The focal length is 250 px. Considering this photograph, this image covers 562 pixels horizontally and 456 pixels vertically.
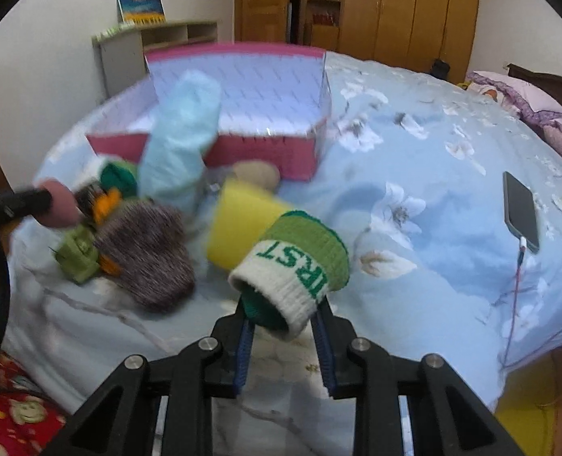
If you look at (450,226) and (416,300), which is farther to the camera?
(450,226)

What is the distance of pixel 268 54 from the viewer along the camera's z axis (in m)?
0.27

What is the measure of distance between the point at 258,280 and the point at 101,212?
0.17 meters

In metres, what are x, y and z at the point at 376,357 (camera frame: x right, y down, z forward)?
(0.030, 0.041, 0.066)

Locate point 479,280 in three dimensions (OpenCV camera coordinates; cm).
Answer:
(23.3, 6.1, 21.6)

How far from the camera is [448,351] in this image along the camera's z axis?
13.6 cm

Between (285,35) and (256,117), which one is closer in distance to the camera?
(256,117)

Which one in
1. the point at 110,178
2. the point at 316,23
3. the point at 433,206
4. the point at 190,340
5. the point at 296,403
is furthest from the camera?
the point at 316,23

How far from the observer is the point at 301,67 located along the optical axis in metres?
0.28

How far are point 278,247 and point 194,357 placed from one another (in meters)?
0.06

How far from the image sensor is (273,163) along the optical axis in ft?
0.72

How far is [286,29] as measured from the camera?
238.2cm

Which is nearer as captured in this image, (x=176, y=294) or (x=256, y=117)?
(x=176, y=294)

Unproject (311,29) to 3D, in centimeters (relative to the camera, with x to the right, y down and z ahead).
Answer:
(37.2, -241.1, 226.3)

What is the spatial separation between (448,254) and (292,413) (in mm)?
219

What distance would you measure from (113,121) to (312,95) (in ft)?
0.93

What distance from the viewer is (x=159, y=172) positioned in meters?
0.18

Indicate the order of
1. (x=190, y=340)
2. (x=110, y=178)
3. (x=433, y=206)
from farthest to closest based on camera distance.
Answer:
(x=433, y=206), (x=110, y=178), (x=190, y=340)

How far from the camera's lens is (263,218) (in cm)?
14.7

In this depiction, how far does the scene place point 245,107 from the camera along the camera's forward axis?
31.8 cm

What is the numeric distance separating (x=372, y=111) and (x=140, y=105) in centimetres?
34.8

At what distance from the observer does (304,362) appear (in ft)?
0.43

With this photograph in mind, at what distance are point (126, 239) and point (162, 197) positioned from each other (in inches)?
2.33
